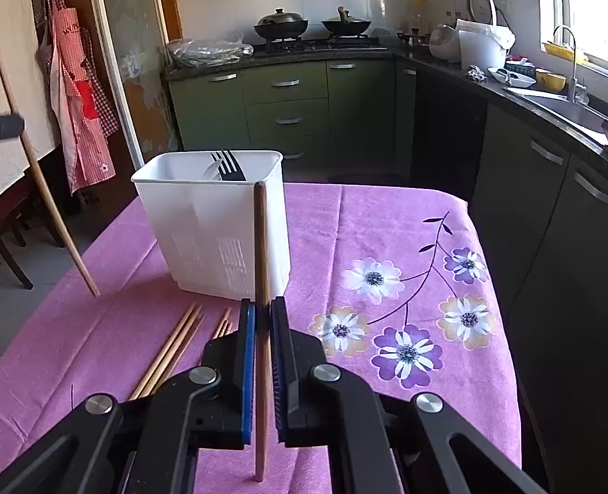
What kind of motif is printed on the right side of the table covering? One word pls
Floral
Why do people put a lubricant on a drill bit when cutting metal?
It cuts friction and heat, so the bit stays sharp longer and cuts more cleanly.
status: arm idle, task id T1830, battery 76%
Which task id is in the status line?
Task id T1830
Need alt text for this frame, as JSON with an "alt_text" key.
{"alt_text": "Gripper over a table in a kitchen, with a white plastic container in front of it and green cabinets behind"}
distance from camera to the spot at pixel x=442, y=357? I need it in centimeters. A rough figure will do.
about 29 cm
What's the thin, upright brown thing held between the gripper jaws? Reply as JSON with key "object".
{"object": "wooden chopstick"}
